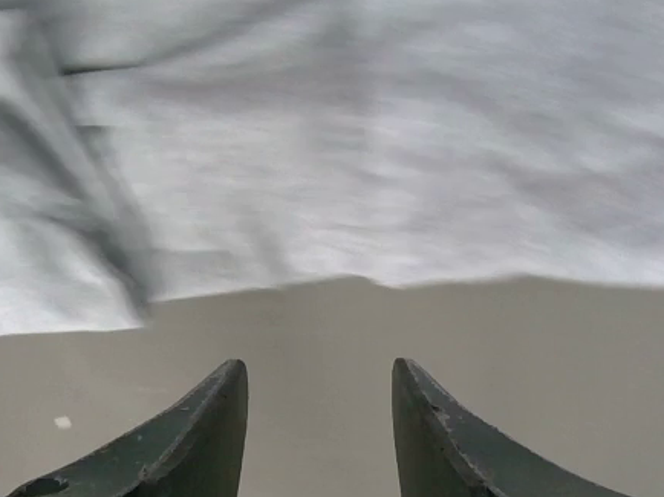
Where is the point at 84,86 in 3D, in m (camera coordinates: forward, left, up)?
(0.219, 0.089, 0.058)

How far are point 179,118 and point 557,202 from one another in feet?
0.454

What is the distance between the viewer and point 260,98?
216 mm

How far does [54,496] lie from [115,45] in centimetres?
18.4

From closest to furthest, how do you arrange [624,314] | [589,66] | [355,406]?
[589,66] < [624,314] < [355,406]

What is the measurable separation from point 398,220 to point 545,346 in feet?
0.308

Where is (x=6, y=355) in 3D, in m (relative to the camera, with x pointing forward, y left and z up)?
(0.294, 0.162, -0.053)

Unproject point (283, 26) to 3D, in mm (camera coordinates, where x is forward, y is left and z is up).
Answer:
(207, 16, 74)

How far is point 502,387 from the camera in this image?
277 millimetres

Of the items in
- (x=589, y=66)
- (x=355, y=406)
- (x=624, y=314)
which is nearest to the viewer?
(x=589, y=66)

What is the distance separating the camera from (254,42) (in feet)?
0.683

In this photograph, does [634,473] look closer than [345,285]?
No

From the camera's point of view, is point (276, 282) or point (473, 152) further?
point (276, 282)

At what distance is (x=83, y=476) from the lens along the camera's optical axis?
7.6cm

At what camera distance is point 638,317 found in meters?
0.254

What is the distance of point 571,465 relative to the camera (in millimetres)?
296

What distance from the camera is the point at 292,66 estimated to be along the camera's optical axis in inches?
8.19

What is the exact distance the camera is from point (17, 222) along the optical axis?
0.249 meters

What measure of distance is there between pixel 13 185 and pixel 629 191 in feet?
0.759

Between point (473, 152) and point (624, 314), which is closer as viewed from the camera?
point (473, 152)

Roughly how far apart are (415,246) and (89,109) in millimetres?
132

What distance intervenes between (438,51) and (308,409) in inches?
6.99

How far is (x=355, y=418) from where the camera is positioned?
29.3cm
